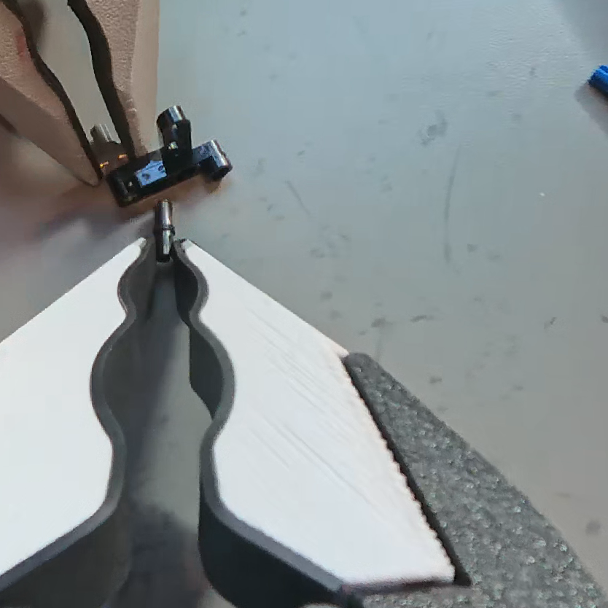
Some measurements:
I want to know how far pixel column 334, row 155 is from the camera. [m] Somewhere near 0.164 m.
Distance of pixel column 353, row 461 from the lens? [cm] Estimated at 8.2 cm.
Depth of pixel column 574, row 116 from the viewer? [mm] It's 177 mm away.
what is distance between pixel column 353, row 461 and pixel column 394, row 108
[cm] I get 11.6 cm.
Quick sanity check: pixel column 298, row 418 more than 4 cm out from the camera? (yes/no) yes
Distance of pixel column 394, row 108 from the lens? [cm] 17.0 cm, roughly.
